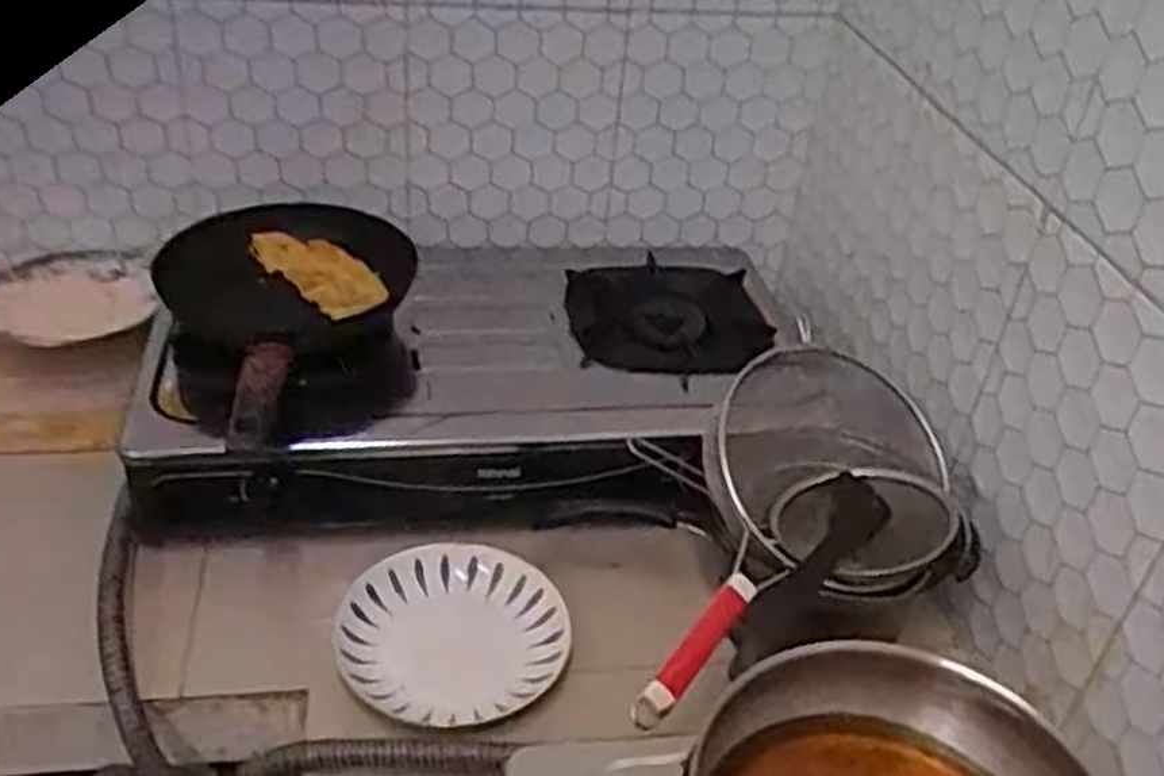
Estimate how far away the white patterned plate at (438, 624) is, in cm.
97.2
